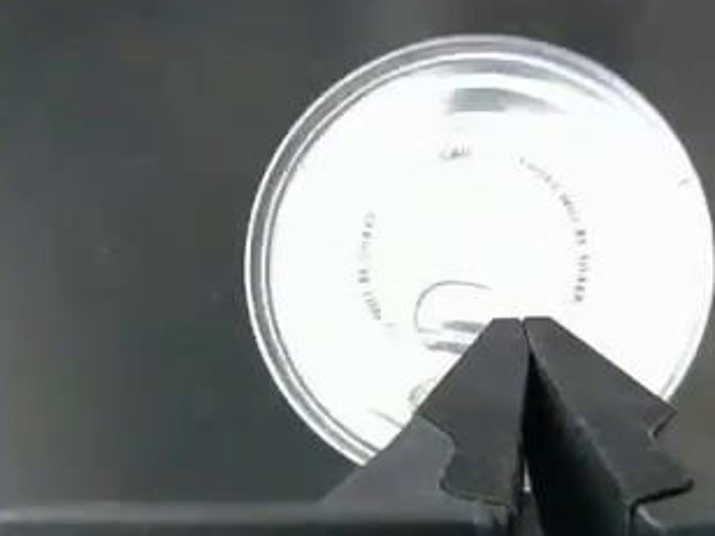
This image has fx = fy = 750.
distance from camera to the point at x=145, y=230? 19.1 cm
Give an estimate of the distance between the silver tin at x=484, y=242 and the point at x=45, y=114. 12.5 cm
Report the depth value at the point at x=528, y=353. 8.8 cm
